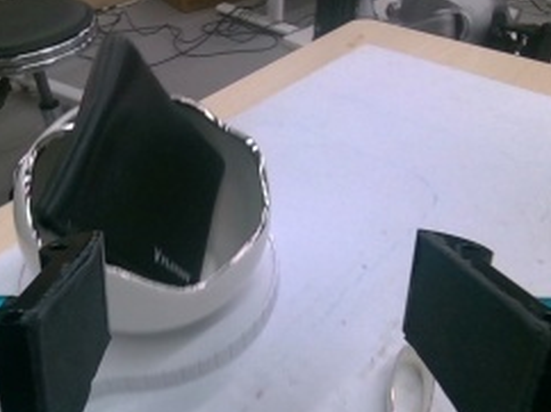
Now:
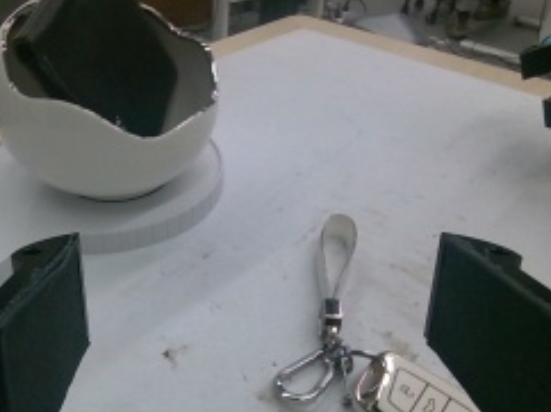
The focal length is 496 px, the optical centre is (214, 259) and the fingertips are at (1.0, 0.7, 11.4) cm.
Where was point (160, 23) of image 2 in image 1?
[200, 115]
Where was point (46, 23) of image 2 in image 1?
[68, 182]
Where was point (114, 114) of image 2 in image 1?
[152, 245]
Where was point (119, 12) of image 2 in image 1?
[153, 121]
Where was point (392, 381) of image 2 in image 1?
out of view
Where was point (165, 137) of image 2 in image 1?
[205, 284]
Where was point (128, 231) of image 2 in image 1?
[172, 370]
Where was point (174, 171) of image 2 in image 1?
[221, 301]
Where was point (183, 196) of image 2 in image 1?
[233, 317]
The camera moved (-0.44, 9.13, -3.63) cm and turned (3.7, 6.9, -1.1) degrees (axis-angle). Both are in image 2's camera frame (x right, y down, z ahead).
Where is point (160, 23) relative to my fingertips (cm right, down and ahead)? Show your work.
Same point in image 1: (200, 115)
Lens distortion: small
Corrected for the turn = (200, 115) rotated by (-3.7, -6.9, 1.1) degrees = (143, 147)
Shift in y = 147 − 23 = 124 px
Pixels from centre = 147 − 259 = -112 px
Depth = (focal length × move down − pixels from centre × move ahead) ÷ shift = (496 × 9.13 − (-112) × (-3.63)) ÷ 124 = (4528.48 − 406.56) ÷ 124 = 4121.92 ÷ 124 = 33.2 cm
Right of the camera = (x − centre x) × depth ÷ focal length = (160 − 214) × 33.2 ÷ 496 = -3.6 cm
Down from the camera = (y − centre y) × depth ÷ focal length = (23 − 259) × 33.2 ÷ 496 = -15.8 cm
From the fingertips = (right, down, depth) − fingertips = (-3.6, -15.8, 33.2) − (1.0, 0.7, 11.4) = (-4.6, -16.5, 21.8) cm
Is that point where the fingertips would close? no
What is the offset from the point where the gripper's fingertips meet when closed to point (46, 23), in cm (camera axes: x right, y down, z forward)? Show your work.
Same point in image 1: (68, 182)
Lens distortion: small
Corrected for the turn = (68, 182) rotated by (-3.7, -6.9, 1.1) degrees = (3, 208)
Shift in y = 208 − 23 = 185 px
Pixels from centre = 208 − 259 = -51 px
Depth = (focal length × move down − pixels from centre × move ahead) ÷ shift = (496 × 9.13 − (-51) × (-3.63)) ÷ 185 = (4528.48 − 185.13) ÷ 185 = 4343.35 ÷ 185 = 23.5 cm
Right of the camera = (x − centre x) × depth ÷ focal length = (46 − 214) × 23.5 ÷ 496 = -8.0 cm
Down from the camera = (y − centre y) × depth ÷ focal length = (23 − 259) × 23.5 ÷ 496 = -11.2 cm
From the fingertips = (right, down, depth) − fingertips = (-8.0, -11.2, 23.5) − (1.0, 0.7, 11.4) = (-9.0, -11.9, 12.1) cm
Is that point where the fingertips would close? no
